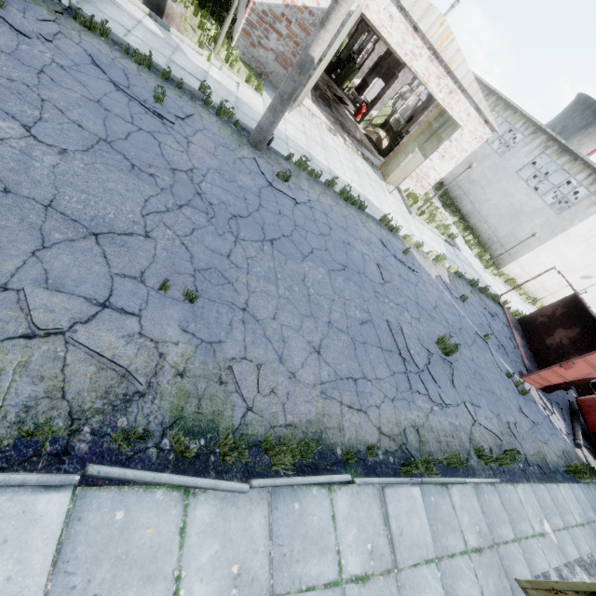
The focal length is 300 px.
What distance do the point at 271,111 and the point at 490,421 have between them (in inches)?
403

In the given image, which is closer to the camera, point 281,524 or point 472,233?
point 281,524

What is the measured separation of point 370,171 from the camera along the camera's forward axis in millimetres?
15312

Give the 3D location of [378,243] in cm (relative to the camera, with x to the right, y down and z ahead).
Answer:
(283, -191, 1046)

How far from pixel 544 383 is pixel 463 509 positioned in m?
9.70

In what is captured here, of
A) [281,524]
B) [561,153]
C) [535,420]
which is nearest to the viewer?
[281,524]

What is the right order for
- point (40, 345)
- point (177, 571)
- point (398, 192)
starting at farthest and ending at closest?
1. point (398, 192)
2. point (40, 345)
3. point (177, 571)

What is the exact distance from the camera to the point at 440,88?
13.7 m

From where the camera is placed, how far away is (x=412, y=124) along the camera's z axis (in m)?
20.3

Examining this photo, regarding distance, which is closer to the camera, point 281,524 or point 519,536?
point 281,524

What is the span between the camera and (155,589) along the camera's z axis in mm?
2580

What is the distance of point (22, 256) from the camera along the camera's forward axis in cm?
335

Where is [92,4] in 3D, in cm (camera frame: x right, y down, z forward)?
(-501, -718, 728)

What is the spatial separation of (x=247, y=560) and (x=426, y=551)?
10.1 ft

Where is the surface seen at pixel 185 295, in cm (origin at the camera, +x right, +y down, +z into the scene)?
(-163, -3, 433)

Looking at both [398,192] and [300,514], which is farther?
[398,192]

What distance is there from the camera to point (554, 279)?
79.4 feet

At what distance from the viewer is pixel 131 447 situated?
3.02 metres

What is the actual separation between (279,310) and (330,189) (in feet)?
21.4

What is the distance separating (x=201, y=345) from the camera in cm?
411

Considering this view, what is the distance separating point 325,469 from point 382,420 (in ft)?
5.82

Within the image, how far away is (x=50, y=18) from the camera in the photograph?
19.2 ft

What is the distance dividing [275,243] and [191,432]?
13.8 feet
